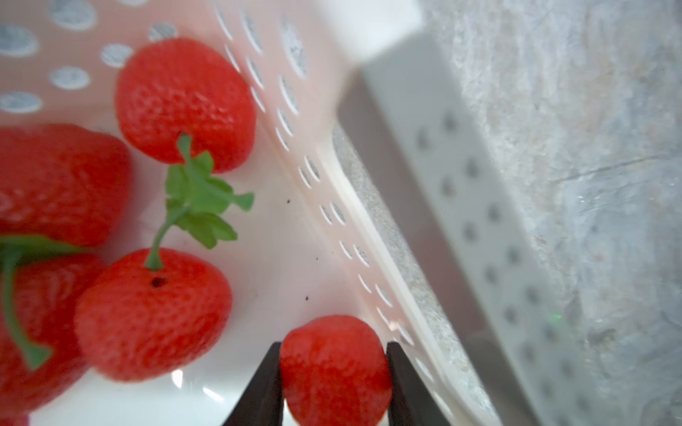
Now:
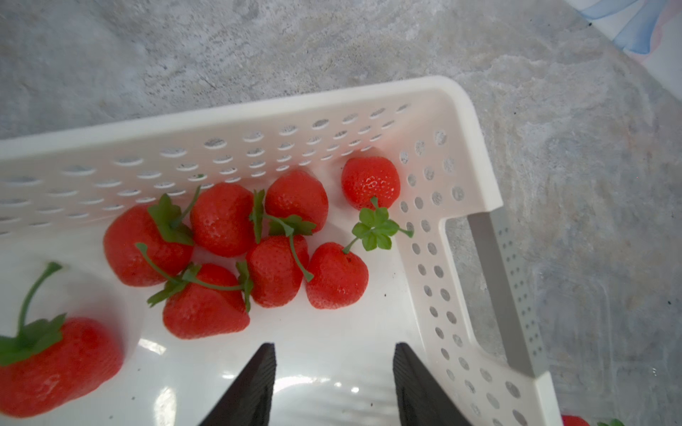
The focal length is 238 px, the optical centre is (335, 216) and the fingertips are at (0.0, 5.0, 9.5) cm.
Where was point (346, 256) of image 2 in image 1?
[150, 277]
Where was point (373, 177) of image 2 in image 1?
[164, 93]
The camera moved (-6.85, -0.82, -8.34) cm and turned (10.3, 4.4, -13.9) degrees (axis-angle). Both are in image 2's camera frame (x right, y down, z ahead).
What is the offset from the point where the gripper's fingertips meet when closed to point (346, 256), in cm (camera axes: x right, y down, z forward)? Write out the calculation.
Match in image 1: (150, 277)
Lens distortion: small
With the camera's turn undone = (150, 277) rotated by (-10.3, -4.4, 13.9) degrees = (92, 275)
Disparity in x = 92 - 346 = -254 px
Pixels from centre = 92 - 335 = -243 px
Depth = (focal length * move right - pixels from centre * move ahead) / disparity = (238 * (-6.85) - (-243) * (-8.34)) / (-254) = (-1630.3 - 2026.62) / (-254) = -3656.92 / (-254) = 14.4 cm
Right of the camera: about 0.7 cm
Down from the camera: about 2.2 cm
From the fingertips = (right, down, depth) - fingertips = (0.7, 2.2, 14.4) - (0.0, 5.0, 9.5) = (0.7, -2.8, 4.9) cm
Between the fingers? no
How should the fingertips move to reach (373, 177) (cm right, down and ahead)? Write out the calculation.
Match in image 1: (164, 93)
Lens distortion: small
With the camera's turn undone = (164, 93) rotated by (-10.3, -4.4, 13.9) degrees = (181, 101)
Disparity in x = 181 - 373 = -192 px
Pixels from centre = 181 - 335 = -154 px
Depth = (focal length * move right - pixels from centre * move ahead) / disparity = (238 * (-6.85) - (-154) * (-8.34)) / (-192) = (-1630.3 - 1284.36) / (-192) = -2914.66 / (-192) = 15.2 cm
Right of the camera: about 2.4 cm
Down from the camera: about -2.3 cm
From the fingertips = (right, down, depth) - fingertips = (2.4, -2.3, 15.2) - (0.0, 5.0, 9.5) = (2.4, -7.3, 5.7) cm
Between the fingers? no
